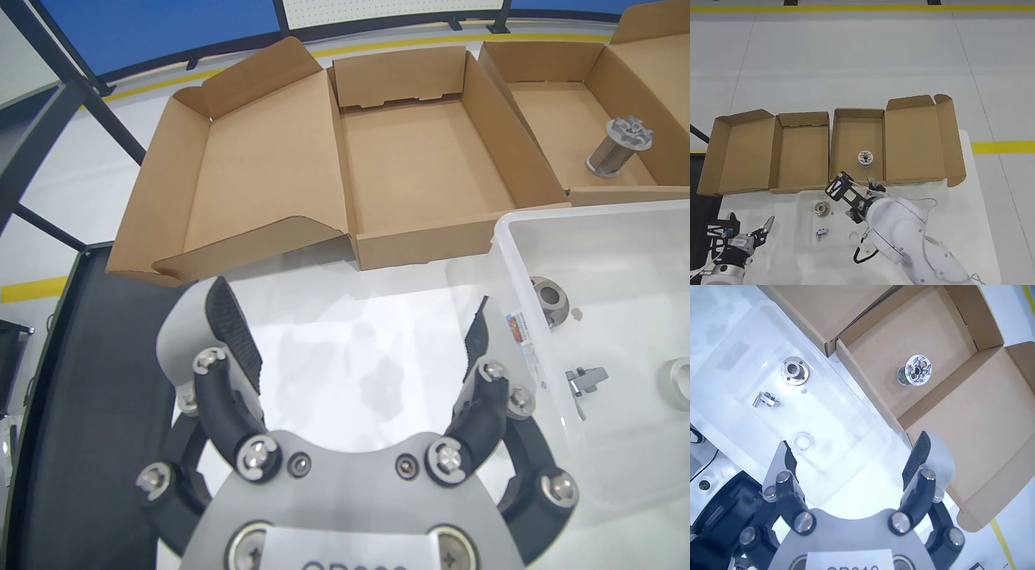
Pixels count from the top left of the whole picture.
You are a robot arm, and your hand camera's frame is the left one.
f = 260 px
* **pixel (206, 108) camera depth (millimeters):** 381
* **nearer the camera, pixel (305, 325) or the bin near (507, 237):** bin near (507, 237)
* **spatial distance pixel (206, 108) to the bin near (507, 237) (millimeters):** 449
